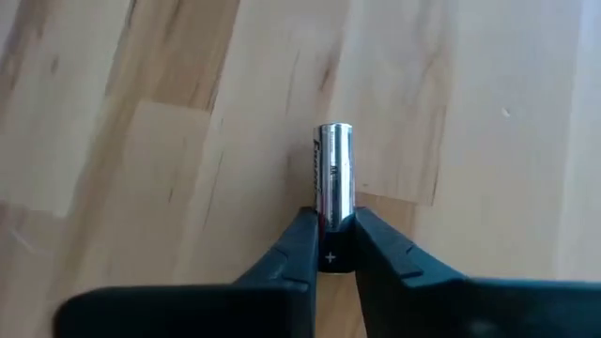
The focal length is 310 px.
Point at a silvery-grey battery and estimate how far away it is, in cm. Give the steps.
Position in the image: (332, 135)
Endpoints: (331, 124), (336, 231)
Apparent size = sqrt((336 - 331)**2 + (231 - 124)**2) = 107 px
Real size ~ 3.2 cm
Depth = focal length * real size / apparent size = 310 * 3.2 / 107 = 9.3 cm
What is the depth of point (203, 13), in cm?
10.2
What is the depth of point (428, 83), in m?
0.099
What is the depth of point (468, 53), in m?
0.100
